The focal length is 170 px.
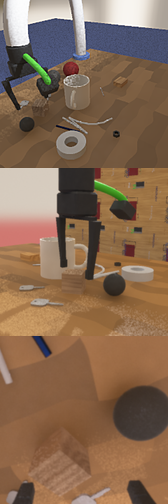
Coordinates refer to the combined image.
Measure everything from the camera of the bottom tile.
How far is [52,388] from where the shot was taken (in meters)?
0.14

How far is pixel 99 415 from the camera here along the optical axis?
0.15 meters

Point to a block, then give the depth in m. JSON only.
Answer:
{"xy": [60, 462], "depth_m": 0.127}

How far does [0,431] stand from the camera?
15.3 cm

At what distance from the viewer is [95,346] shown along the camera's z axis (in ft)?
0.43

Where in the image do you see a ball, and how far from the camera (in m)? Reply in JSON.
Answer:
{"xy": [142, 413], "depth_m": 0.113}

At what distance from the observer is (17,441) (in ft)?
0.52

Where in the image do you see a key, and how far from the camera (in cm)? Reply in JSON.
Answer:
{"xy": [87, 499], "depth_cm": 19.6}

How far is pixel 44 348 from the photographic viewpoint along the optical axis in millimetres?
123

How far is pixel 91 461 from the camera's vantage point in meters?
0.17
